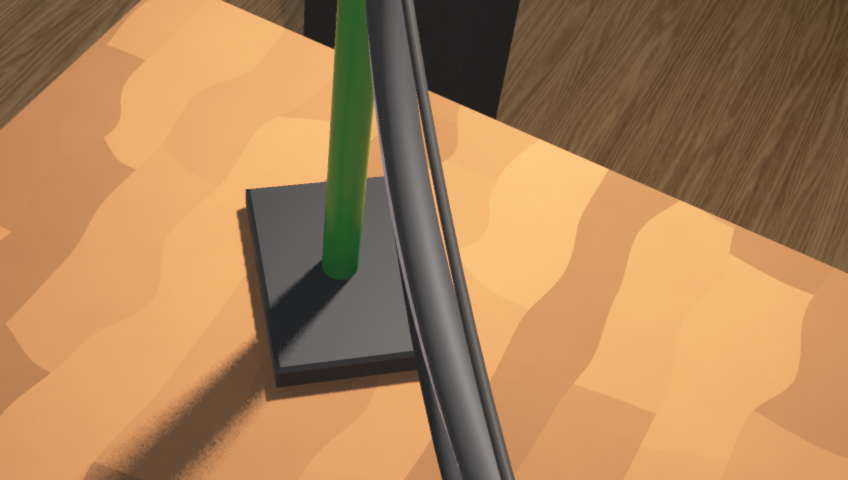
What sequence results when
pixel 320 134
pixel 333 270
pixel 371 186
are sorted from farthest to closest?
pixel 320 134
pixel 371 186
pixel 333 270

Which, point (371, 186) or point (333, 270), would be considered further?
point (371, 186)

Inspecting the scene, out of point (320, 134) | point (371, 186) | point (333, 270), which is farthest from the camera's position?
point (320, 134)

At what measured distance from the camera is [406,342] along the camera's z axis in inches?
21.69

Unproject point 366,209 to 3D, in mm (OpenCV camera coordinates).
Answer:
(-28, -15, 597)

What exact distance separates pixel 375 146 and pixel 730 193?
136.3 centimetres

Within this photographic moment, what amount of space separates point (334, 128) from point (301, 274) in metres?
0.096

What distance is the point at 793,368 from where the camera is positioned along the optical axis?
58.2 centimetres

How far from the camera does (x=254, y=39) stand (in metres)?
0.686

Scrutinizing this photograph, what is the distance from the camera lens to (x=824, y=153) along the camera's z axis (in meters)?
1.990

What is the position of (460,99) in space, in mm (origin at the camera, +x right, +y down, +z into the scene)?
(50, -193, 1709)

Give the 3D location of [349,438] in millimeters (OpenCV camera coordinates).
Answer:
(-32, 85, 535)

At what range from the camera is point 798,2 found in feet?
7.302

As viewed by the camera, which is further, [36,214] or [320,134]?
[320,134]

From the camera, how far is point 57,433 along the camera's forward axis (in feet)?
1.714

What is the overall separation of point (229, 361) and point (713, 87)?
164.0 centimetres

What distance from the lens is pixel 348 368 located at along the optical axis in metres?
0.545

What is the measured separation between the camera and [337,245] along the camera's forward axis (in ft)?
1.805

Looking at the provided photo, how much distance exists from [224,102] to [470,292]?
0.171 m

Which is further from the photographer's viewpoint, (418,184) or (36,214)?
(36,214)

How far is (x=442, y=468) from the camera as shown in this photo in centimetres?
38.1

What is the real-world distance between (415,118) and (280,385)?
0.605ft

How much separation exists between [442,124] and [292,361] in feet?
0.585
